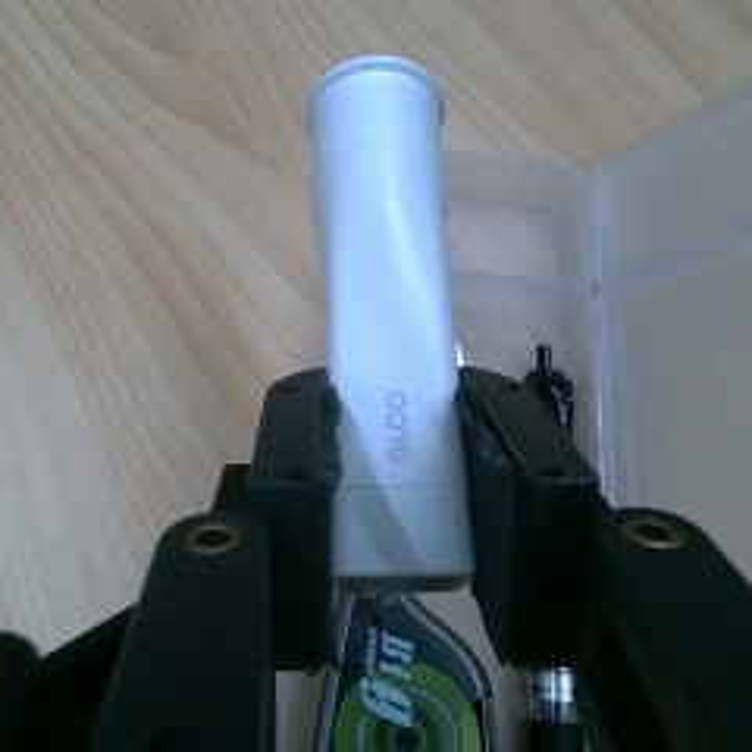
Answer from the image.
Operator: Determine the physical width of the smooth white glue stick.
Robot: It's about 1.5 cm across.
